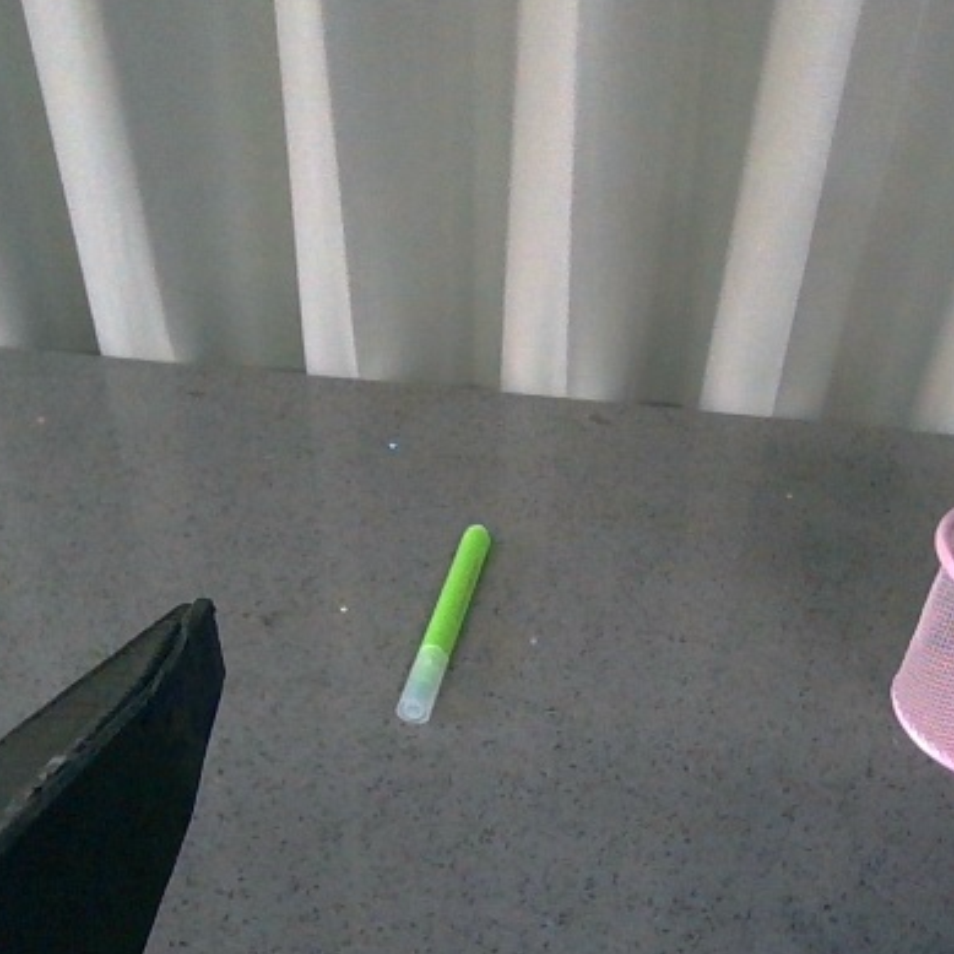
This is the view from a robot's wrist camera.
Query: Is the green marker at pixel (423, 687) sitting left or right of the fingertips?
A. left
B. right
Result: A.
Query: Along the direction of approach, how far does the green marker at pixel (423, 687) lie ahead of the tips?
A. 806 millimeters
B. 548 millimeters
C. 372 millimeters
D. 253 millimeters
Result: D.
